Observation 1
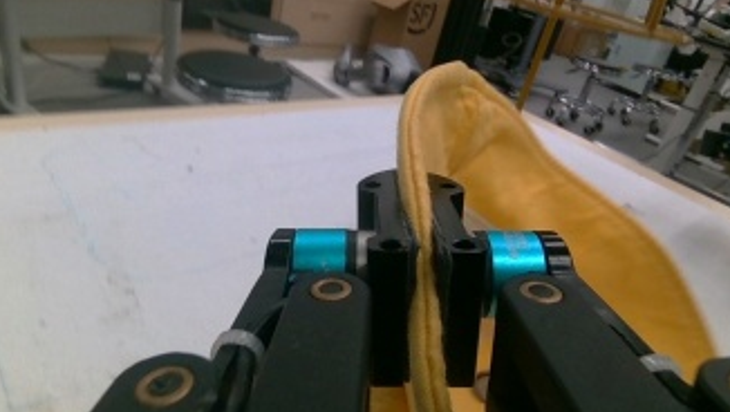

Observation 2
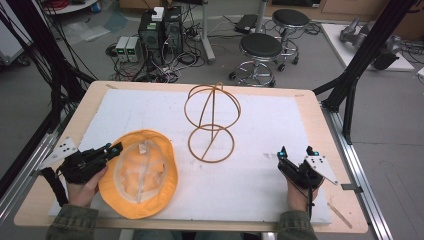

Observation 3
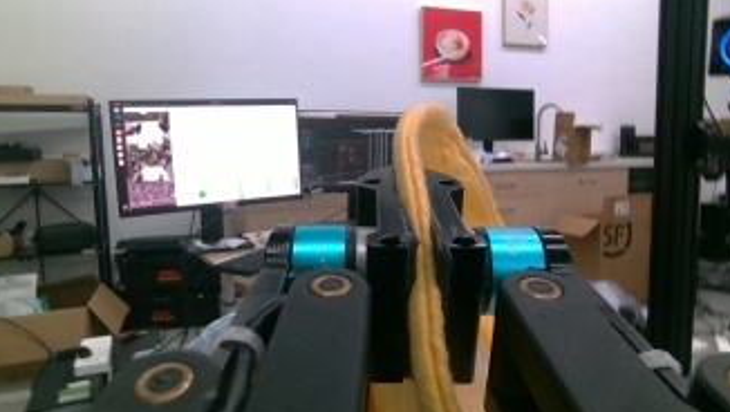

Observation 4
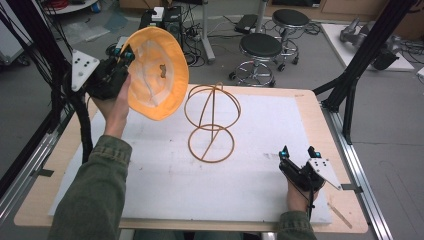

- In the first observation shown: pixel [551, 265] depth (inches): 3.3
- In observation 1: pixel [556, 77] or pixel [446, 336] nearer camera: pixel [446, 336]
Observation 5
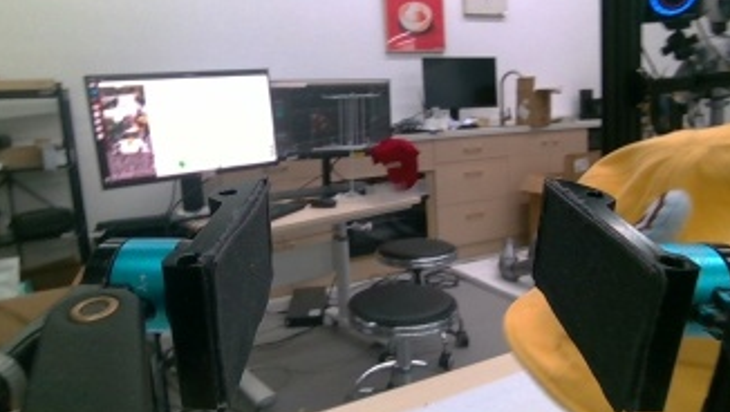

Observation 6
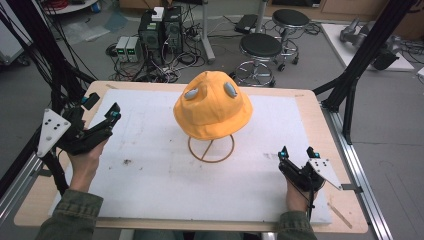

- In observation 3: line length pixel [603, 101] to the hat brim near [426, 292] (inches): 170.8
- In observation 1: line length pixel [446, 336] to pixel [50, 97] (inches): 88.0
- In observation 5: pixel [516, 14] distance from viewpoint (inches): 149.9
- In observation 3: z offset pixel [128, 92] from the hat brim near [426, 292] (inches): 105.1
